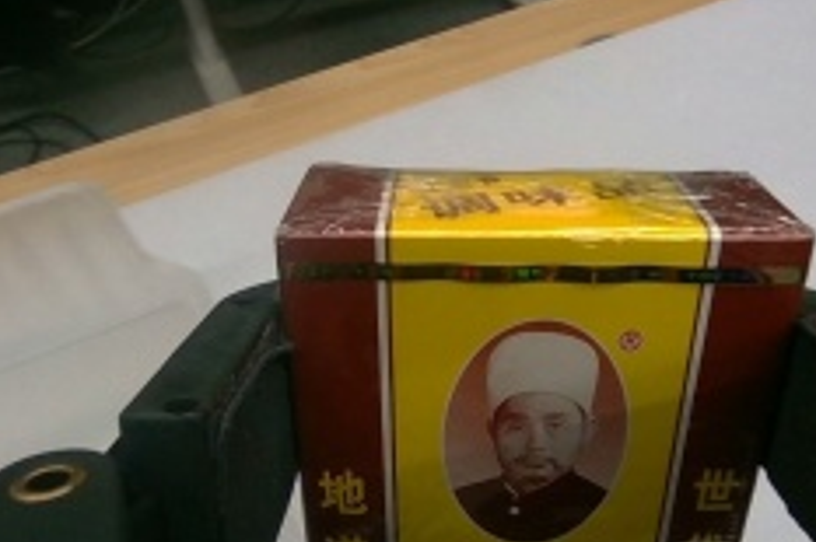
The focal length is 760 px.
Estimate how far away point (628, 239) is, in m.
0.078
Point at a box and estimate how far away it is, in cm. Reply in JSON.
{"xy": [541, 316], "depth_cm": 8.1}
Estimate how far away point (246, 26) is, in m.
1.670
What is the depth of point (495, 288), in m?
0.080
